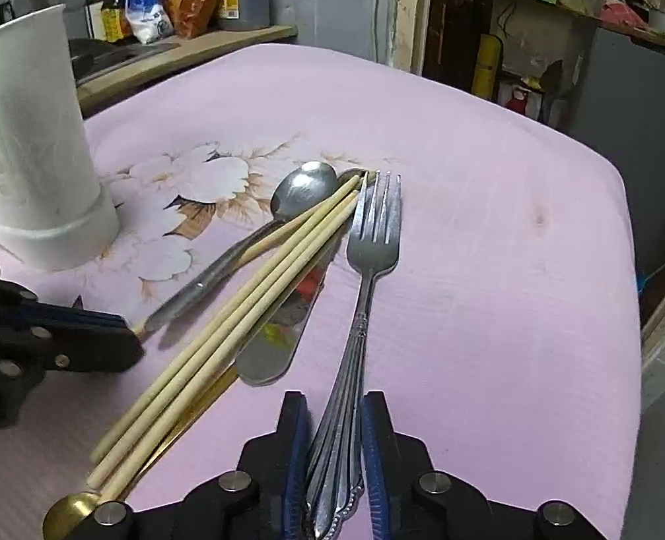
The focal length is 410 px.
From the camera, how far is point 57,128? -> About 0.149m from the camera.
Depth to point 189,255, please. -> 0.193m from the camera.
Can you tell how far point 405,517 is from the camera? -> Its depth is about 0.069m.
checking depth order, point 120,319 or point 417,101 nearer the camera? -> That would be point 120,319.
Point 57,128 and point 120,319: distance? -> approx 0.096m
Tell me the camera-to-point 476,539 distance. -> It's roughly 0.057m from the lens.
